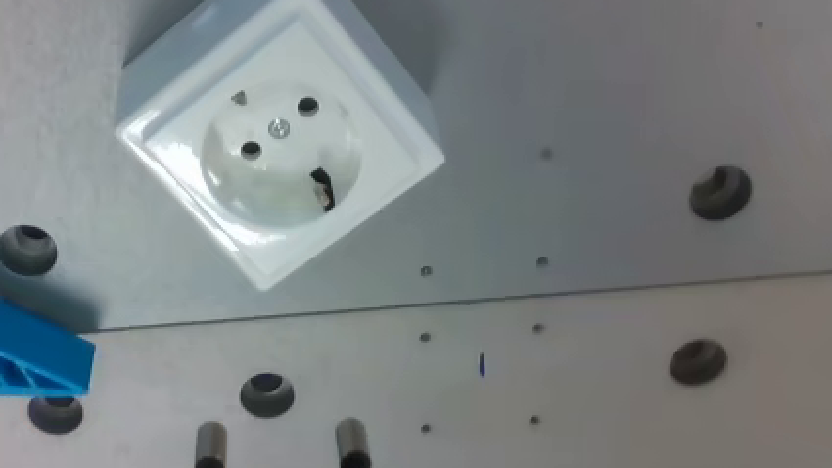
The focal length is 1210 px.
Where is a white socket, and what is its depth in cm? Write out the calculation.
Location: (269, 108)
Edges: (193, 14), (356, 224)
Apparent size = √((356 - 193)² + (224 - 14)²) = 266 px
True size ≈ 6.9 cm
Depth = focal length · true size / apparent size = 1210 · 6.9 / 266 = 31.4 cm
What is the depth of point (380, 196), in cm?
30.2
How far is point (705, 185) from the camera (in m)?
0.354
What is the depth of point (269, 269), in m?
0.314
